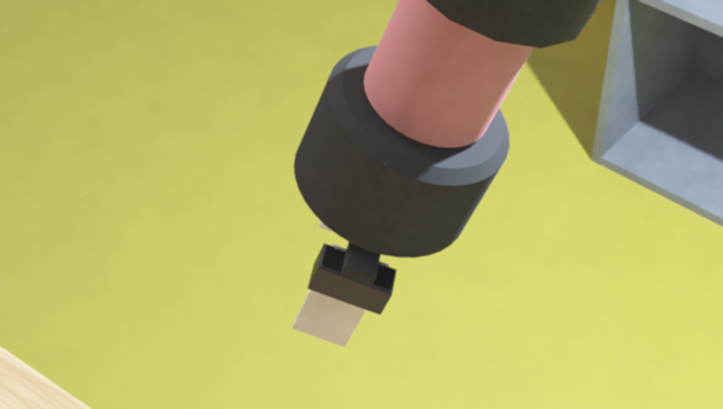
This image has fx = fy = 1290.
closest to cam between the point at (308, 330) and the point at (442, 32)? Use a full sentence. Between the point at (308, 330) and the point at (442, 32), the one more in the foreground is the point at (442, 32).
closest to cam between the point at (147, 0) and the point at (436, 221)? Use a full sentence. Between the point at (147, 0) and the point at (436, 221), the one more in the foreground is the point at (436, 221).
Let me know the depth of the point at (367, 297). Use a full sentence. From where the picture was taken, the point at (367, 297) is about 491 mm away.
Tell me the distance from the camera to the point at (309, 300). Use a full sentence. The z-distance from the camera to the point at (309, 300) is 514 mm.
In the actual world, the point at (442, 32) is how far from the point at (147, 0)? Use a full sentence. The Euclidean distance from the point at (442, 32) to the point at (147, 0) measures 1606 mm.
